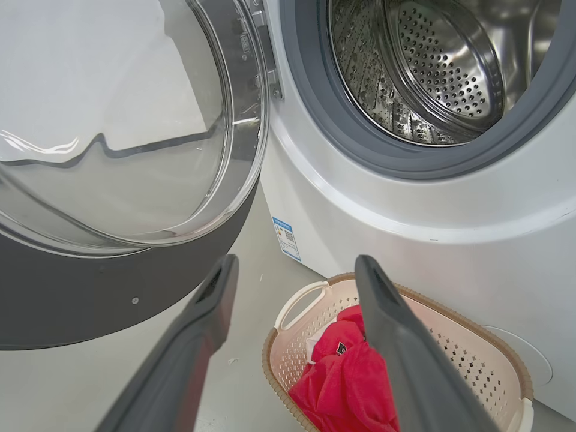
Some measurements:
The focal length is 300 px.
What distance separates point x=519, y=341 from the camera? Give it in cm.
34.7 centimetres
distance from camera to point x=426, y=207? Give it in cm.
37.0 centimetres
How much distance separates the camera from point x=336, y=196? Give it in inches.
18.6 inches
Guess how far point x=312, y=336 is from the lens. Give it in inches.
17.6 inches
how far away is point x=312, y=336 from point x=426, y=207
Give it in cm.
25.0 centimetres
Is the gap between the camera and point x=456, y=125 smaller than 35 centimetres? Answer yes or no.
no
